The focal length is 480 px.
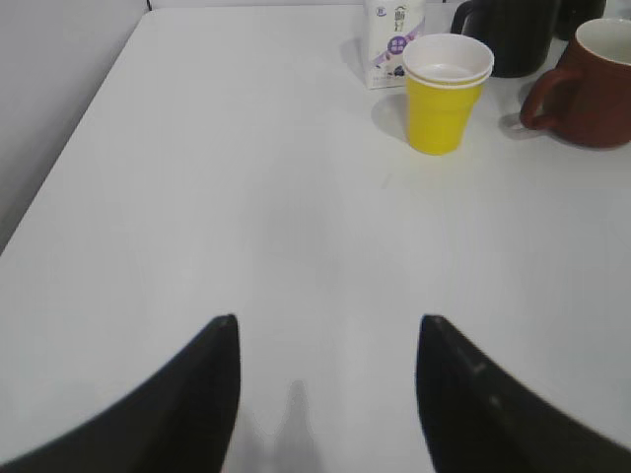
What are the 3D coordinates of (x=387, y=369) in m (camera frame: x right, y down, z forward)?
(0.045, 0.092, 0.299)

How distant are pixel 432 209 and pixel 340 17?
350 millimetres

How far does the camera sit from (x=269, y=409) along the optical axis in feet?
0.935

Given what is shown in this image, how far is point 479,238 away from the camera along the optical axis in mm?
368

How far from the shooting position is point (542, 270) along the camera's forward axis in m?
0.346

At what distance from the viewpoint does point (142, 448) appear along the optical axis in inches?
2.61

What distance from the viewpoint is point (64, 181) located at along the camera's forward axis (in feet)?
1.414

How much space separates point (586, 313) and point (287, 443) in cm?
20.8

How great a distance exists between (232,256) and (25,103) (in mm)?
269

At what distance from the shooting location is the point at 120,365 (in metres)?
0.308

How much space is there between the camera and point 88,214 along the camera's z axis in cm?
40.2

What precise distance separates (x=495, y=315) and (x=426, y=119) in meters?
0.176

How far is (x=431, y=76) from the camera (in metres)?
0.412

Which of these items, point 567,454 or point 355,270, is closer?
point 567,454

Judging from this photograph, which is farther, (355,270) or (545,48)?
(545,48)

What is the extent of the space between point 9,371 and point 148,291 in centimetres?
9.5

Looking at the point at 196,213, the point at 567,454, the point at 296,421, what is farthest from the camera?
the point at 196,213

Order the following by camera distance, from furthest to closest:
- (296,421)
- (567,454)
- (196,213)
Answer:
(196,213), (296,421), (567,454)

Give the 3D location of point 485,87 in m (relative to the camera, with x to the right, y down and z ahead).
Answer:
(0.176, -0.138, 0.506)

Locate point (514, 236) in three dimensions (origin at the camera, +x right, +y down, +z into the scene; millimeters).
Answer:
(150, 12, 368)

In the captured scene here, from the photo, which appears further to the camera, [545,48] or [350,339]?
[545,48]

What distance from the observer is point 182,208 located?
15.85 inches

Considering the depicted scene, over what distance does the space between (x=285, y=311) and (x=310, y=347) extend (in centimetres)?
3.2
